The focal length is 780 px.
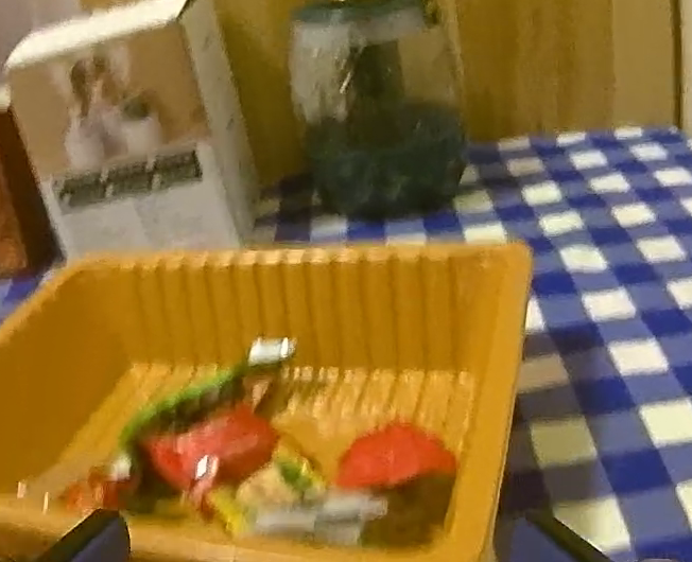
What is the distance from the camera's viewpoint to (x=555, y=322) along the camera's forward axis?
1.439 feet

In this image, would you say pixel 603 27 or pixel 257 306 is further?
pixel 603 27

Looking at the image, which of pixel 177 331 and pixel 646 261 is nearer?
pixel 177 331

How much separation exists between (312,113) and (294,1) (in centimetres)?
12.9

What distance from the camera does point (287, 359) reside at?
40.3 centimetres

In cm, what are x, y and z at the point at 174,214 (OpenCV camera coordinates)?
(-12.1, -4.8, 55.4)

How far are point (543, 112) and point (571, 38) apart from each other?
0.237 feet

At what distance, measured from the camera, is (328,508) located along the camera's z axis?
252 mm

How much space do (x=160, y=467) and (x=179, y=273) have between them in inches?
5.29

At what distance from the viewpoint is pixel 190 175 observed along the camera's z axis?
1.773 ft

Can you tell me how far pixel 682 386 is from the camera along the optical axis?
0.370m

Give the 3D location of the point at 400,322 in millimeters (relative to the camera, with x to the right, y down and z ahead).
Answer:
(28, 22, 410)

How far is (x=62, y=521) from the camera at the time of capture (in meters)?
0.259

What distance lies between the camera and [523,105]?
2.230 feet

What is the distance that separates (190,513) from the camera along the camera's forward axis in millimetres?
333

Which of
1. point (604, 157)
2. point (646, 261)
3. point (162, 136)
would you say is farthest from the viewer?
point (604, 157)

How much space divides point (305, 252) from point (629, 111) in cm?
41.3

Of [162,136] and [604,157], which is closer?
[162,136]

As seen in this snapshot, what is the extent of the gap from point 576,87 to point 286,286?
388 mm

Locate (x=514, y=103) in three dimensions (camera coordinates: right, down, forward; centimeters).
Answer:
(14.8, -15.7, 67.8)

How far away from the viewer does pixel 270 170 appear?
688 millimetres

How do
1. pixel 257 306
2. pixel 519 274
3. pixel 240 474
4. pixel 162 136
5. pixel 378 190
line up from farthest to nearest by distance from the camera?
pixel 378 190 > pixel 162 136 > pixel 257 306 > pixel 519 274 > pixel 240 474

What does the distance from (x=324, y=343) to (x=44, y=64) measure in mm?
275
